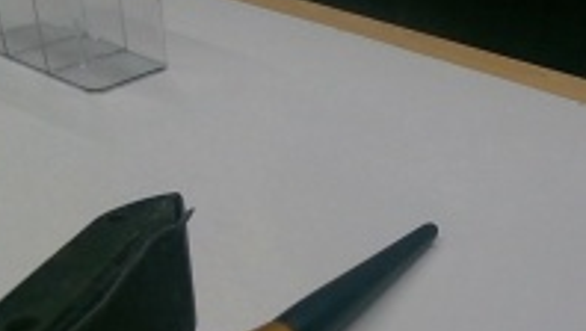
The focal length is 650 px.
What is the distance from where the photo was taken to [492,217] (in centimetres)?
29.9

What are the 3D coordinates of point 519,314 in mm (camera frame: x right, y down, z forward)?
(89, 59, 242)

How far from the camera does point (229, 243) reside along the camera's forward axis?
28.0cm

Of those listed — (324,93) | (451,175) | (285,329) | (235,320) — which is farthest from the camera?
(324,93)

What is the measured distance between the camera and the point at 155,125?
1.220 feet

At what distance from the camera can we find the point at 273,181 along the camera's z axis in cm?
32.4

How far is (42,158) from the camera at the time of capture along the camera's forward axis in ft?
1.115

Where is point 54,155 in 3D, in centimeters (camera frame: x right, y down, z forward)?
(-11.6, -0.5, 34.2)

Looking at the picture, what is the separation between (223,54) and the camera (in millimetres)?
467

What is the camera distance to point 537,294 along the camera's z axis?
252 mm

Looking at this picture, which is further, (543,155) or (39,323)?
(543,155)

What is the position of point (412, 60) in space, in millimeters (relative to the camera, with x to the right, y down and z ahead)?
(90, -78, 471)

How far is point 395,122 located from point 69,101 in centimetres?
18.8

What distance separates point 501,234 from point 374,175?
75mm

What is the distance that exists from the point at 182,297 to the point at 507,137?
1.033 feet

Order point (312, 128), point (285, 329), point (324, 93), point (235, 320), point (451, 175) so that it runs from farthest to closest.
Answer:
1. point (324, 93)
2. point (312, 128)
3. point (451, 175)
4. point (235, 320)
5. point (285, 329)

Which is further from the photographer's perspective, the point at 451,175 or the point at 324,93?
the point at 324,93

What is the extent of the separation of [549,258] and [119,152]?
8.59 inches

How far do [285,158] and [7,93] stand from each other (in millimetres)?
173

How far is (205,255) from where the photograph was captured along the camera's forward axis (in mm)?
274

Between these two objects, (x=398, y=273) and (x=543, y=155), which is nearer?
(x=398, y=273)

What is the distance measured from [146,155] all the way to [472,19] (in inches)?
60.44

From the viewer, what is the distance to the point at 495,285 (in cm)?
25.7
